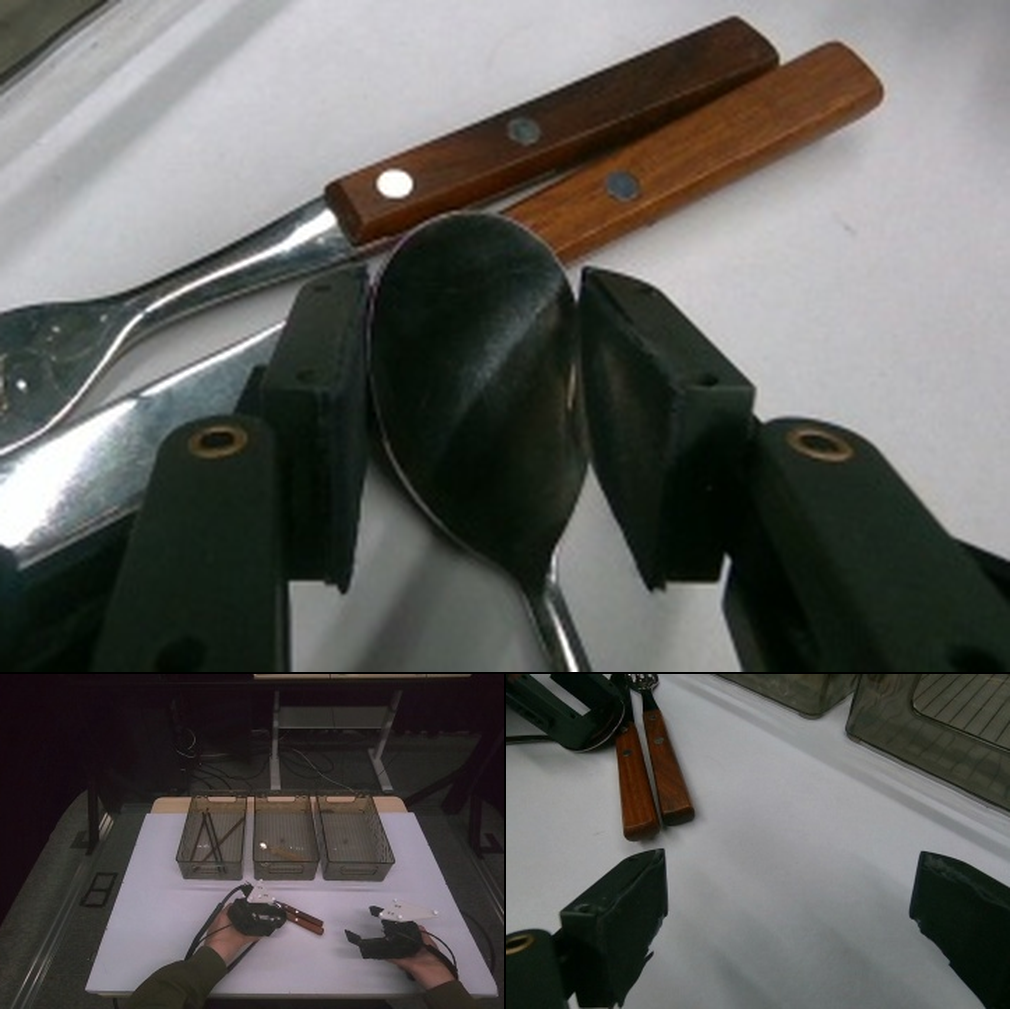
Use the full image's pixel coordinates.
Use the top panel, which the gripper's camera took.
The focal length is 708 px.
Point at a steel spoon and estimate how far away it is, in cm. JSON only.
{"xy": [472, 365], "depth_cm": 8.7}
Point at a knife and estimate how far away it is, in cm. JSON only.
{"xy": [699, 144], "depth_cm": 13.1}
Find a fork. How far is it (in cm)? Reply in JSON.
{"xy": [48, 346], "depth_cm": 10.9}
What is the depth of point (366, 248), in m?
0.120
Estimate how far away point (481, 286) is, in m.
0.091
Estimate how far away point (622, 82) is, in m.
0.135
